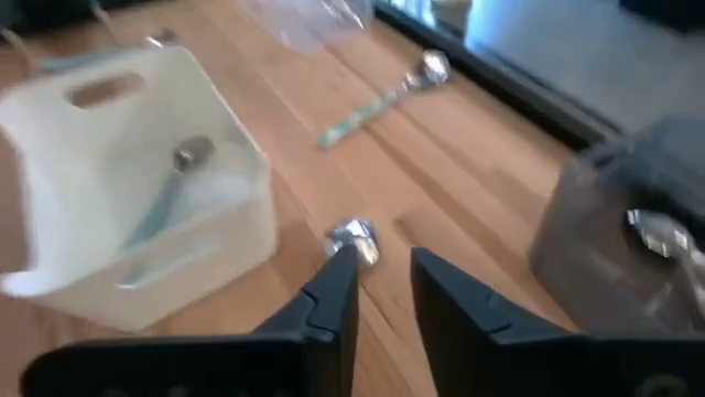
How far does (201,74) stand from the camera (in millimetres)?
277

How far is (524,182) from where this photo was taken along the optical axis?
0.982 ft

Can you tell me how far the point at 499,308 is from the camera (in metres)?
0.067

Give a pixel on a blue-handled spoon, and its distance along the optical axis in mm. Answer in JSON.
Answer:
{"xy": [165, 199], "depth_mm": 290}

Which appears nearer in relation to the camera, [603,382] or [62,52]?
[603,382]

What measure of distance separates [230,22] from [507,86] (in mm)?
372

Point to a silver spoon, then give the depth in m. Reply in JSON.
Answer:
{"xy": [660, 231], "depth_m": 0.255}

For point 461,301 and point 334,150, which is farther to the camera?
point 334,150

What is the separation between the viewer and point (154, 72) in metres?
0.294

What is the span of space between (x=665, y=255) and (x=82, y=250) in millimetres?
422

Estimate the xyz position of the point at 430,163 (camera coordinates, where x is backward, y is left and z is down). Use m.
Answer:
(-0.316, -0.062, -0.031)

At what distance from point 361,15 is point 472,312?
46.4cm

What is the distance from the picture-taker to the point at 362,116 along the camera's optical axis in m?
0.345

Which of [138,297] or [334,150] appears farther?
[334,150]

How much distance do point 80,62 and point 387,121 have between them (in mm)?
374

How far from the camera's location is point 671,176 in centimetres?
26.4

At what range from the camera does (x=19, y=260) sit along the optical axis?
26.3 cm

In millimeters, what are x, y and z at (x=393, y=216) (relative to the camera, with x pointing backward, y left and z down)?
(-282, -27, 14)

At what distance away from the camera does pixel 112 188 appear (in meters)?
0.300
